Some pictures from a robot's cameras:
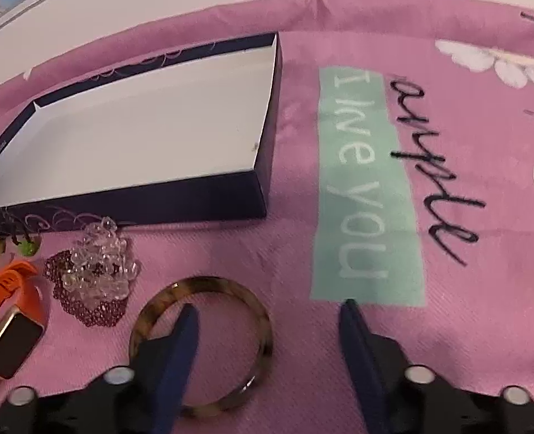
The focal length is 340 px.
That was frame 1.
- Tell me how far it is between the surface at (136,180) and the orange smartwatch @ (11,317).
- Approximately 11.7 centimetres.
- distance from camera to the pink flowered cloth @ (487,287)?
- Approximately 12.0 centimetres.
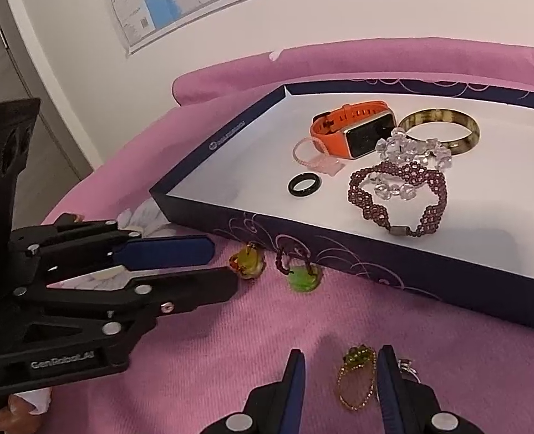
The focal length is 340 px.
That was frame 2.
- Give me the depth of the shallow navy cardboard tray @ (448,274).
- Approximately 11.5 centimetres.
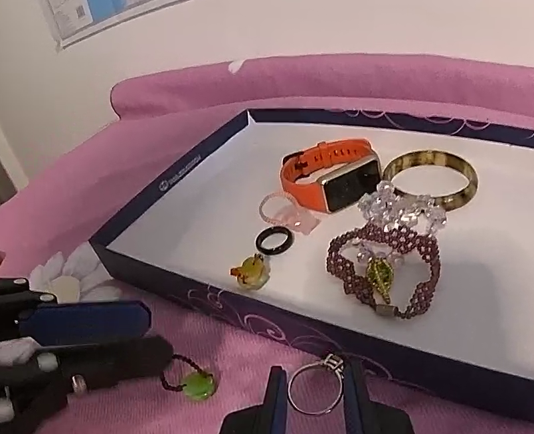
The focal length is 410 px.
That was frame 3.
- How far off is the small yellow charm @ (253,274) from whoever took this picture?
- Approximately 21.2 centimetres.
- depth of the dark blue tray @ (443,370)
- Approximately 12.3 centimetres.
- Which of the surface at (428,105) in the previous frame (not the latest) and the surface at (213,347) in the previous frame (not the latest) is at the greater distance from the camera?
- The surface at (428,105) in the previous frame (not the latest).
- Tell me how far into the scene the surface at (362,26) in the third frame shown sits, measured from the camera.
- Approximately 36.0 centimetres.
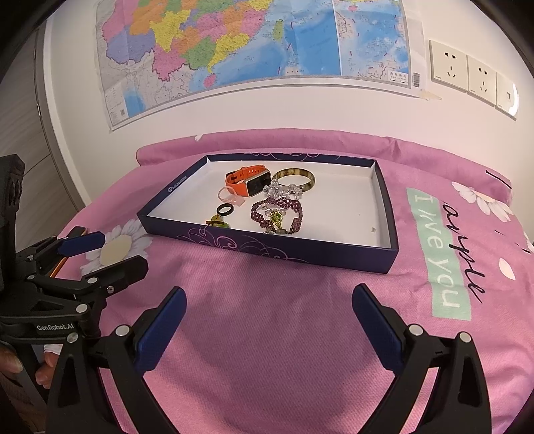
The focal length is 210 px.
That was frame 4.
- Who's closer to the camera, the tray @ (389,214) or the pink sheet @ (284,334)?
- The pink sheet.
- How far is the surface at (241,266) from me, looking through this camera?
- Approximately 18.7 centimetres.
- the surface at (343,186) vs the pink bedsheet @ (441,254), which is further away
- The surface at (343,186).
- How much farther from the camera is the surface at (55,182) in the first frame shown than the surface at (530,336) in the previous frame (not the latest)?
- 9.1 centimetres.
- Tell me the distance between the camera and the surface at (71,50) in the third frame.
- Approximately 66.7 centimetres.
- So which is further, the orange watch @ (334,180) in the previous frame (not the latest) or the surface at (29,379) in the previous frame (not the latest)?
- The orange watch @ (334,180) in the previous frame (not the latest).
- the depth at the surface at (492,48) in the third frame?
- Approximately 29.5 centimetres.
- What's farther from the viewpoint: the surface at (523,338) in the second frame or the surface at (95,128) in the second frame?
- The surface at (95,128) in the second frame.
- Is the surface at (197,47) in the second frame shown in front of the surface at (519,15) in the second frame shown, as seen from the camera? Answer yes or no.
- No.
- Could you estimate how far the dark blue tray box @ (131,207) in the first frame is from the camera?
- Approximately 16.5 centimetres.
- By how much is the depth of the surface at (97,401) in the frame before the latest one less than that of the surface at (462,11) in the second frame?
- 8.0 centimetres.
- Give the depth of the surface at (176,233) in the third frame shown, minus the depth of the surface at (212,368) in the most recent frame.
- 15.7 centimetres.
